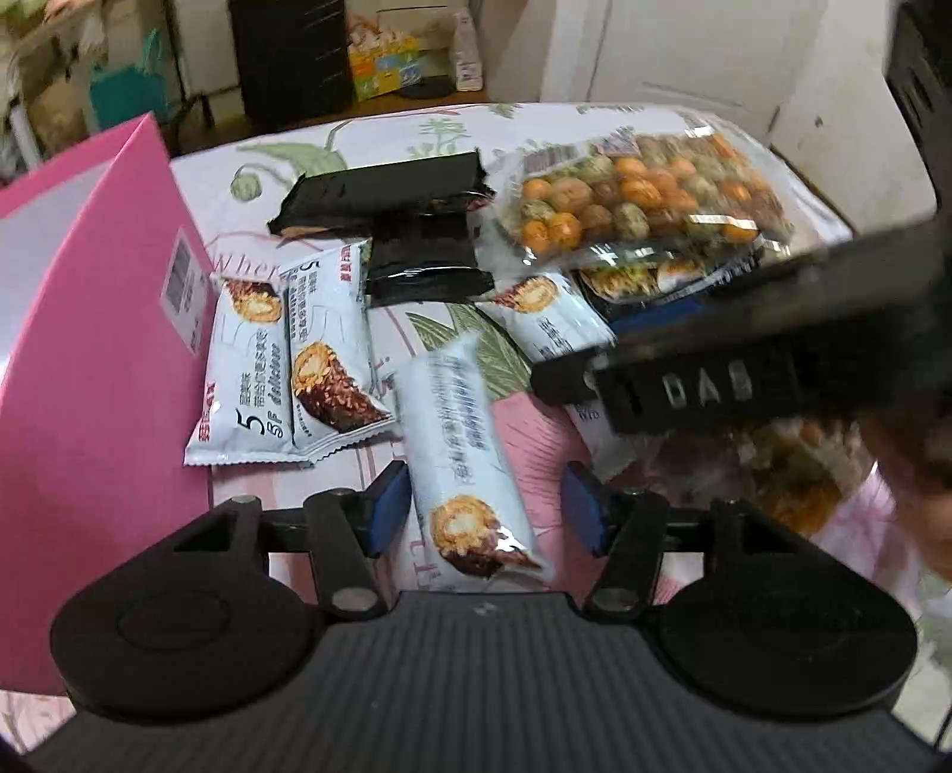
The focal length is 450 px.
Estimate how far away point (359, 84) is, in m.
1.27
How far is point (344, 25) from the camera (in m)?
1.01
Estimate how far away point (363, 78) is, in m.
1.26
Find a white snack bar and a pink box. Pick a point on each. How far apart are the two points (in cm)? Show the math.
White snack bar: at (474, 524), depth: about 12.7 cm
Pink box: at (107, 312), depth: about 9.7 cm
Gap in the image plane: about 12.6 cm
Depth gap = 12.7 - 9.7 = 3.0 cm
Straight-line distance = sqrt(gap in the image plane^2 + depth gap^2) = sqrt(12.6^2 + 3.0^2) = 13.0 cm
